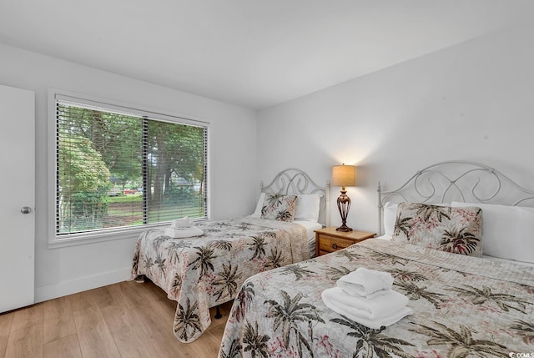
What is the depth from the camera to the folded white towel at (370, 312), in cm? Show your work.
Opposite edges: (325, 305), (412, 309)
True size parallel to the image plane ≈ 34.7 cm
Apparent size = √((412 - 325)² + (309 - 305)²) = 87 px
Focal length ≈ 260 px
Distance = focal length × true size / apparent size = 260 × 34.7 / 87 = 103.7 cm
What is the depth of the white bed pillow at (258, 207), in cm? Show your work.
Opposite edges: (265, 193), (255, 217)
True size parallel to the image plane ≈ 39.5 cm
Apparent size = √((265 - 255)² + (217 - 193)²) = 26 px
Distance = focal length × true size / apparent size = 260 × 39.5 / 26 = 395.0 cm
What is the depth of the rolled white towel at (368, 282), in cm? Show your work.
Opposite edges: (340, 278), (391, 288)
True size parallel to the image plane ≈ 22.6 cm
Apparent size = √((391 - 340)² + (288 - 278)²) = 52 px
Distance = focal length × true size / apparent size = 260 × 22.6 / 52 = 113.0 cm
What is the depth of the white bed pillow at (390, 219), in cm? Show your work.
Opposite edges: (391, 202), (387, 236)
True size parallel to the image plane ≈ 33.4 cm
Apparent size = √((391 - 387)² + (236 - 202)²) = 34 px
Distance = focal length × true size / apparent size = 260 × 33.4 / 34 = 255.4 cm
